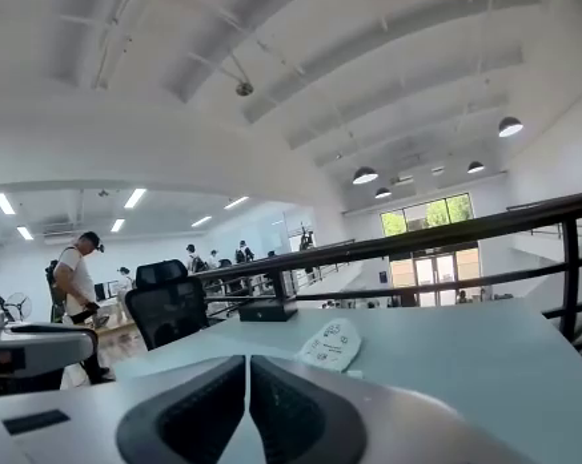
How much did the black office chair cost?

The photo doesn't show what the chair cost, so I can't tell.

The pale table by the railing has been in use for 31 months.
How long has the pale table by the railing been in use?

The pale table has been in use for 31 months.

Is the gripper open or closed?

Nearly closed, with a narrow gap

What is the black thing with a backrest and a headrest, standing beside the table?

An office chair

If I'm looking through this camera, how far away is the spot at [330, 343]? Report lengths in metres. Number only.

0.48

